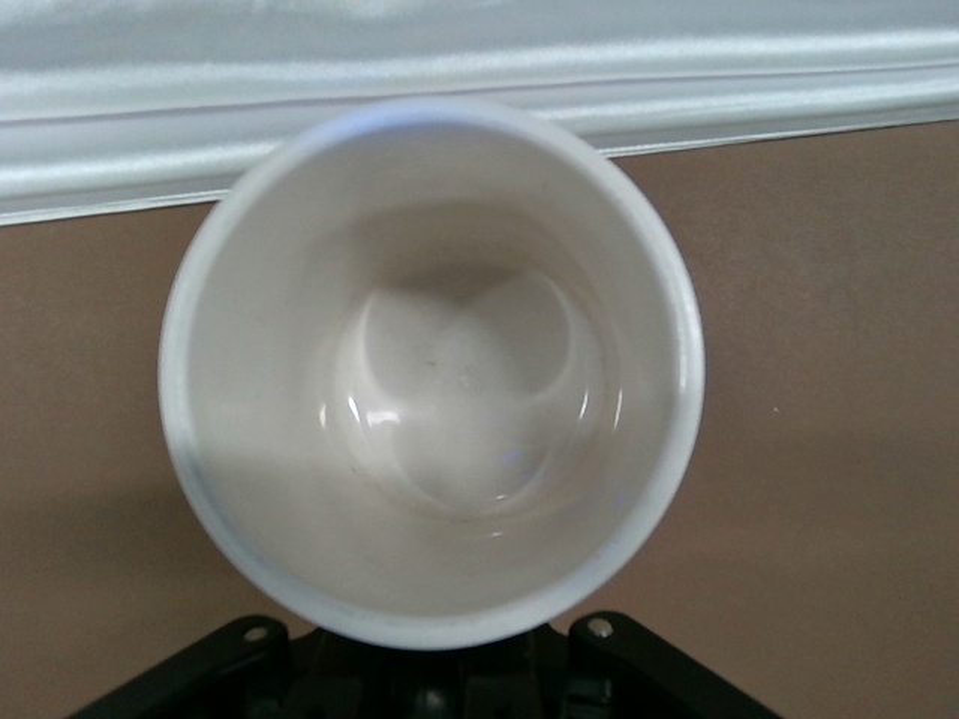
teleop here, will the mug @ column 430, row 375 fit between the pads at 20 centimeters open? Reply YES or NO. YES
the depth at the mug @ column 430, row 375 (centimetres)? ~19.1 centimeters
